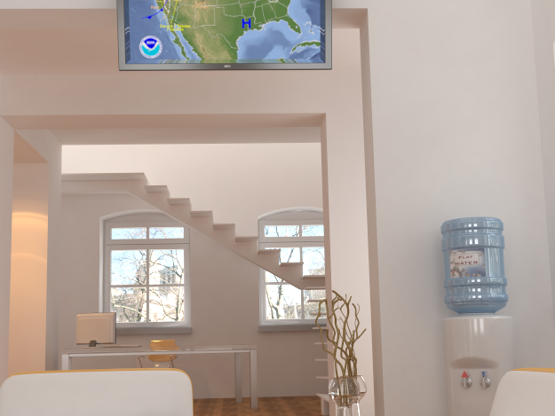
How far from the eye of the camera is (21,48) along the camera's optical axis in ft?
22.9

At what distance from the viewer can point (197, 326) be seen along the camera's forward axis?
11228mm

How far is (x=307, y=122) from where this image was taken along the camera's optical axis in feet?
26.6

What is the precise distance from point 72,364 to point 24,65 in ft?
16.8

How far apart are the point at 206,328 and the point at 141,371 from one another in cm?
749

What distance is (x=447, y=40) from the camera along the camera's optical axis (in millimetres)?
5338

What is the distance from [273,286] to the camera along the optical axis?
44.2 feet

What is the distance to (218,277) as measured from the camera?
11.4 metres

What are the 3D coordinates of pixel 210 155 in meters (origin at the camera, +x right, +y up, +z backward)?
(-1.00, 0.77, -11.67)

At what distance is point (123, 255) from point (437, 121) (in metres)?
9.09

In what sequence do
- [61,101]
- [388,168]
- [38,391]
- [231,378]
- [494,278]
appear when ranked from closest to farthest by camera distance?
[38,391] → [494,278] → [388,168] → [61,101] → [231,378]

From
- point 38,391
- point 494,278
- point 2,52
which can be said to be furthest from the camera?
point 2,52

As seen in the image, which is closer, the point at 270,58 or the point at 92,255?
the point at 270,58

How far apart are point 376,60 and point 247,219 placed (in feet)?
21.1

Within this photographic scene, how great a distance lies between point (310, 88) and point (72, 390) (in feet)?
15.6

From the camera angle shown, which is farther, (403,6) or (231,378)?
(231,378)

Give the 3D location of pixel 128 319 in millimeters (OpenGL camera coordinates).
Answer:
(-2524, -1894, -13255)

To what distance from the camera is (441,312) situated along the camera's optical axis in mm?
5024

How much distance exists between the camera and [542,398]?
270 centimetres

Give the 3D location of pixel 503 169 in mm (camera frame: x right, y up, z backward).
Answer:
(1485, 251, -5209)

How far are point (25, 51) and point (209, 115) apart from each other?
1.80 meters

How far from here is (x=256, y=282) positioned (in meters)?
11.4
